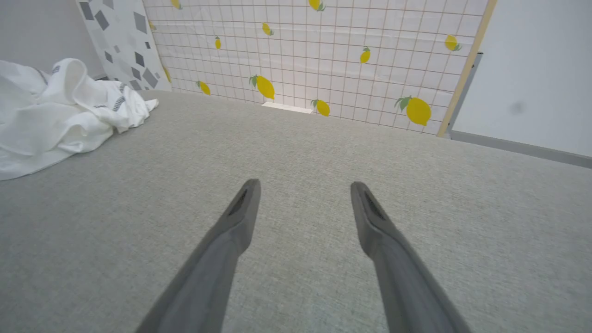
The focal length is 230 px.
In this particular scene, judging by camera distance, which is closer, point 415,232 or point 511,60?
point 415,232

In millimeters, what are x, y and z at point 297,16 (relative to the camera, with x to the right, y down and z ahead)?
(1, -484, 735)

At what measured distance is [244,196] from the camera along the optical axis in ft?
0.311

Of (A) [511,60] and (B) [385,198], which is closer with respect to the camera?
(B) [385,198]

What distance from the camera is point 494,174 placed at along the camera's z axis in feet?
0.783

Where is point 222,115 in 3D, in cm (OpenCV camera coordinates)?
(-11.5, -7.7, 35.4)

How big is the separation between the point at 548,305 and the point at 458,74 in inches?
27.20

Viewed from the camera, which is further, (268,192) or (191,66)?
(191,66)

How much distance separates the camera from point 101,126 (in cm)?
27.5

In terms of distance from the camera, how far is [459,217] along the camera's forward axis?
18.7 cm

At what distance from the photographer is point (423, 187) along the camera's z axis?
0.217m

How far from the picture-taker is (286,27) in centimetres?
76.6

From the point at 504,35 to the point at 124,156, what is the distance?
3.340 feet

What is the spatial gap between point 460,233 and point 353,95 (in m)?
0.699

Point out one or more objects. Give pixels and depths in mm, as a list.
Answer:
- garment (55, 115): 245 mm

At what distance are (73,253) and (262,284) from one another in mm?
149

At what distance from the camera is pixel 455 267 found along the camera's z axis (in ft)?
0.500

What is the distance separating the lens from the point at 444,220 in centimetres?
18.5
